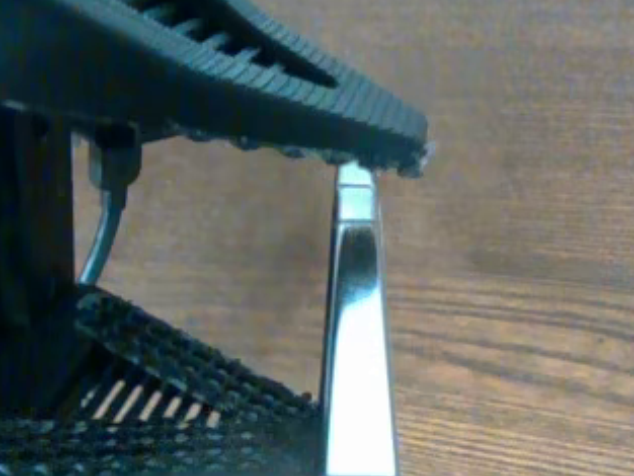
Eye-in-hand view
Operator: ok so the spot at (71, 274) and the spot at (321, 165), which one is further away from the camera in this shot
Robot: spot at (321, 165)
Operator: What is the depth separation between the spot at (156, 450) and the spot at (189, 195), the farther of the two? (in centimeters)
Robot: 17.7
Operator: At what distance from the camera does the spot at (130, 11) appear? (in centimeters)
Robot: 8.1
